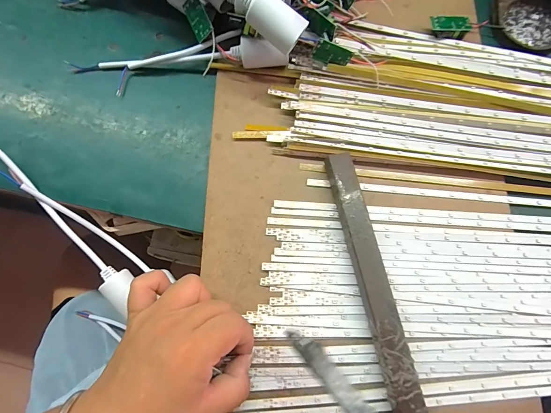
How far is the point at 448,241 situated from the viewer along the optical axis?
262mm

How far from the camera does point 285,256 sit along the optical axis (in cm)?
25.4

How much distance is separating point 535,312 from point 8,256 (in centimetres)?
151.0

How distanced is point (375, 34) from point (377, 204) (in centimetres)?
17.6

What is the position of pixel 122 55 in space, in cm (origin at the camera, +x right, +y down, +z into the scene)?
(-15.3, -15.2, 30.9)

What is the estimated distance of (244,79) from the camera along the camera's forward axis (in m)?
0.299

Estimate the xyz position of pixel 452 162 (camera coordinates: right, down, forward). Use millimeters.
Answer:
(155, -39, 271)

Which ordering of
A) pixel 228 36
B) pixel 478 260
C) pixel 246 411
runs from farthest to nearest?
pixel 228 36
pixel 478 260
pixel 246 411

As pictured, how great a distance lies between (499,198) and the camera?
0.895 feet

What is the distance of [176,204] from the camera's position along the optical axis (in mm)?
270

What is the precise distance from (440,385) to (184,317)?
0.652 feet

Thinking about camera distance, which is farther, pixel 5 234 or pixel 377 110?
pixel 5 234

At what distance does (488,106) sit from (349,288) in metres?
0.206

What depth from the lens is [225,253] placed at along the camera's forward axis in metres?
0.258

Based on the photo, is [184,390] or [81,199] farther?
[81,199]

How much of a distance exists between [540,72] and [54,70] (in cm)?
47.1

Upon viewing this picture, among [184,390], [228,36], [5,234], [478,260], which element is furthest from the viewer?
[5,234]

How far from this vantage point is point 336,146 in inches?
10.75

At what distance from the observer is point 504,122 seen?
0.901ft

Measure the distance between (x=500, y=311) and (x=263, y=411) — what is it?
201 mm

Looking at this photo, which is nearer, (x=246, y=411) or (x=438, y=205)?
(x=246, y=411)

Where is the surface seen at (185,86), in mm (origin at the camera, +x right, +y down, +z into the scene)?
(-88, -117, 300)

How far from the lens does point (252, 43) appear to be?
10.93 inches
